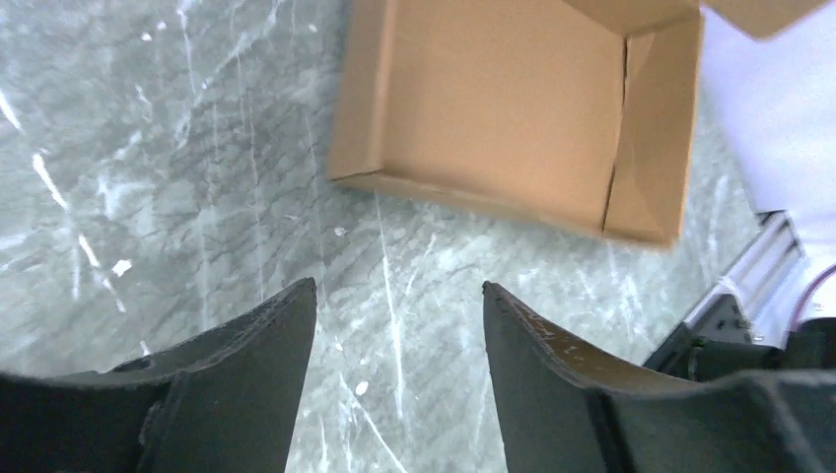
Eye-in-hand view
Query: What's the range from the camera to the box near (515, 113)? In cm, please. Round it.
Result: Around 33 centimetres.
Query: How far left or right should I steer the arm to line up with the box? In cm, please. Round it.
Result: Right: 8 centimetres.
